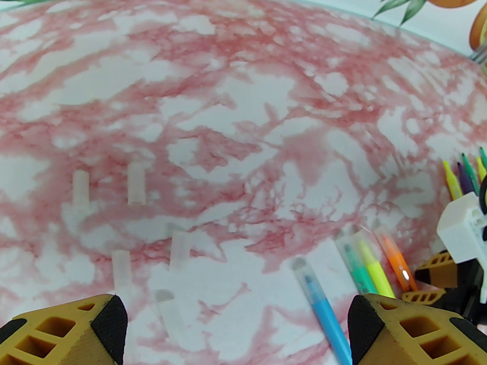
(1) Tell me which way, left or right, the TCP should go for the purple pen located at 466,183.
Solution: right
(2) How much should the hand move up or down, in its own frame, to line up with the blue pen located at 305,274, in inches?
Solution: 5 inches down
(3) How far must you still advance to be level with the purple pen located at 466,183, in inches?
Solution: 9 inches
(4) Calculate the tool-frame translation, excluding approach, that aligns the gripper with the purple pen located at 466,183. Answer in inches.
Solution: 14 inches to the right, 4 inches down
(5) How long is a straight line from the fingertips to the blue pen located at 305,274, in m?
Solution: 0.18 metres
